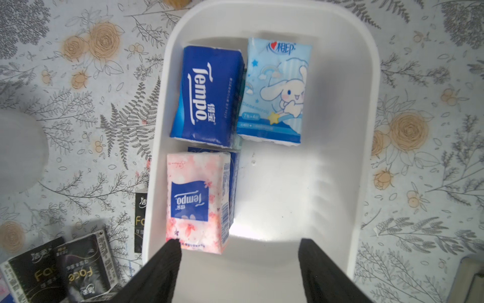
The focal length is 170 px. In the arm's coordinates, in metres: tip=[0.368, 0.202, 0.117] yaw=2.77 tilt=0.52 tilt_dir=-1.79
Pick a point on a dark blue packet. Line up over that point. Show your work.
Dark blue packet: pixel (207, 94)
Going straight down, the gripper lands at: (248, 204)
Gap right in the picture ≈ -0.030 m
Gap up in the picture ≈ 0.093 m
Picture right, in the arm's axes = (cos(yaw), sin(yaw)) = (cos(2.77), sin(2.77)) = (-0.932, 0.363)
Picture up, in the arm's axes = (-sin(yaw), cos(yaw)) = (-0.363, -0.932)
Move = gap right * picture right + gap up * picture up = -0.030 * (-0.932, 0.363) + 0.093 * (-0.363, -0.932) = (-0.006, -0.098) m
New position = tip + move = (0.368, 0.202) + (-0.006, -0.098) = (0.362, 0.104) m
Distance to move = sqrt((-0.006)^2 + (-0.098)^2) = 0.098 m
Lined up already (within 0.02 m)? 0.098 >= 0.02, so no
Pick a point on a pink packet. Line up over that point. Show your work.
Pink packet: pixel (196, 202)
Going straight down, the gripper lands at: (248, 204)
Gap right in the picture ≈ -0.038 m
Gap up in the picture ≈ 0.014 m
Picture right, in the arm's axes = (cos(yaw), sin(yaw)) = (cos(2.77), sin(2.77)) = (-0.932, 0.363)
Picture up, in the arm's axes = (-sin(yaw), cos(yaw)) = (-0.363, -0.932)
Move = gap right * picture right + gap up * picture up = -0.038 * (-0.932, 0.363) + 0.014 * (-0.363, -0.932) = (0.030, -0.027) m
New position = tip + move = (0.368, 0.202) + (0.030, -0.027) = (0.398, 0.175) m
Distance to move = sqrt(0.030^2 + (-0.027)^2) = 0.040 m
Lined up already (within 0.02 m)? 0.040 >= 0.02, so no
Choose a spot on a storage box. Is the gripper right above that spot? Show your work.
Storage box: pixel (367, 131)
Going straight down, the gripper lands at: (248, 204)
Gap right in the picture ≈ 0.089 m
Gap up in the picture ≈ 0.066 m
Picture right, in the arm's axes = (cos(yaw), sin(yaw)) = (cos(2.77), sin(2.77)) = (-0.932, 0.363)
Picture up, in the arm's axes = (-sin(yaw), cos(yaw)) = (-0.363, -0.932)
Move = gap right * picture right + gap up * picture up = 0.089 * (-0.932, 0.363) + 0.066 * (-0.363, -0.932) = (-0.107, -0.029) m
New position = tip + move = (0.368, 0.202) + (-0.107, -0.029) = (0.261, 0.173) m
Distance to move = sqrt((-0.107)^2 + (-0.029)^2) = 0.111 m
Lined up (within 0.02 m)? 0.111 >= 0.02, so no
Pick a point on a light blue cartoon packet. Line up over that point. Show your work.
Light blue cartoon packet: pixel (275, 91)
Going straight down, the gripper lands at: (248, 204)
Gap right in the picture ≈ 0.023 m
Gap up in the picture ≈ 0.095 m
Picture right, in the arm's axes = (cos(yaw), sin(yaw)) = (cos(2.77), sin(2.77)) = (-0.932, 0.363)
Picture up, in the arm's axes = (-sin(yaw), cos(yaw)) = (-0.363, -0.932)
Move = gap right * picture right + gap up * picture up = 0.023 * (-0.932, 0.363) + 0.095 * (-0.363, -0.932) = (-0.056, -0.080) m
New position = tip + move = (0.368, 0.202) + (-0.056, -0.080) = (0.312, 0.122) m
Distance to move = sqrt((-0.056)^2 + (-0.080)^2) = 0.098 m
Lined up already (within 0.02 m)? 0.098 >= 0.02, so no
